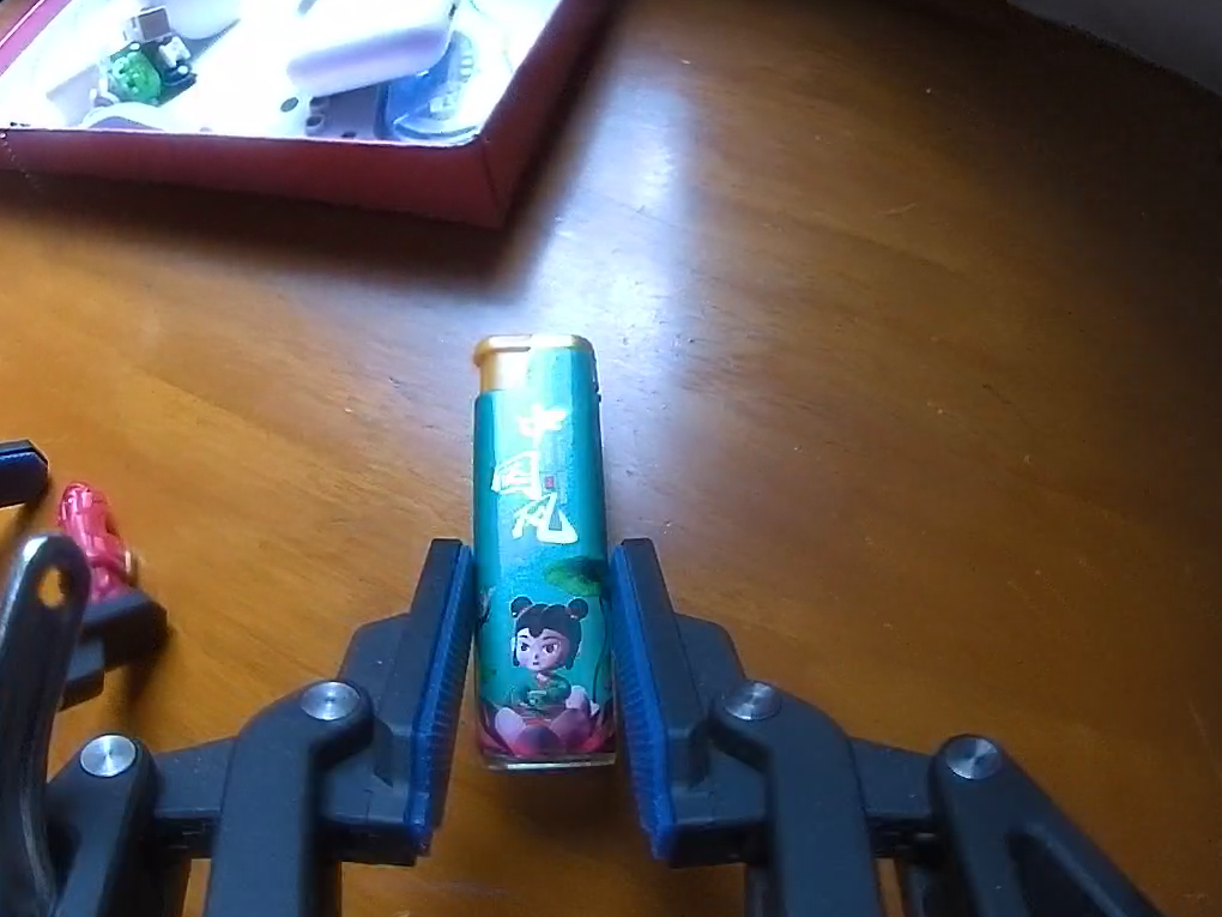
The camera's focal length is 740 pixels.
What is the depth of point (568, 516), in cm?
12.5
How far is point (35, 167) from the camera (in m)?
0.237
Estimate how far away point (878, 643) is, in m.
0.135
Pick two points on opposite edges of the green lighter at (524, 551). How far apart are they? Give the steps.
Actual size ~ 2.2 cm
Opposite edges: (476, 554), (605, 547)
Apparent size = sqrt((605 - 476)**2 + (554 - 547)**2) = 129 px
